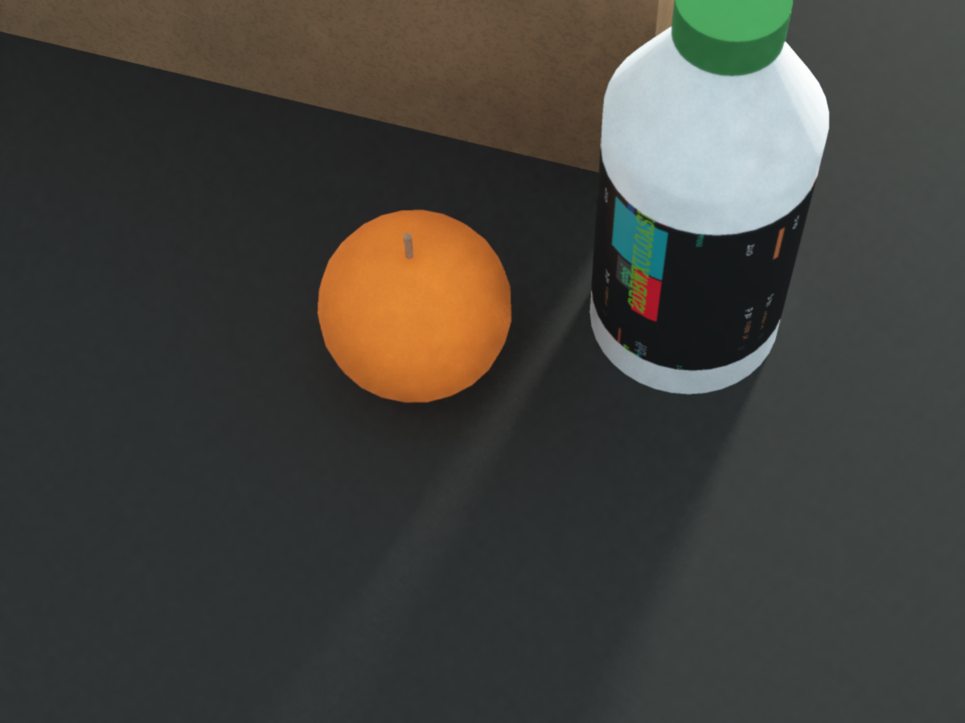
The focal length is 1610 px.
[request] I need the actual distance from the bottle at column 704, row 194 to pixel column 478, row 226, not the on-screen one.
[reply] approximately 14.0 cm
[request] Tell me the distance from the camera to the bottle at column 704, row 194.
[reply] approximately 43.3 cm
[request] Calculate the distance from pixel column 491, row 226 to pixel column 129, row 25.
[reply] approximately 15.3 cm
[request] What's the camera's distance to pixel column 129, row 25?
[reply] approximately 58.2 cm
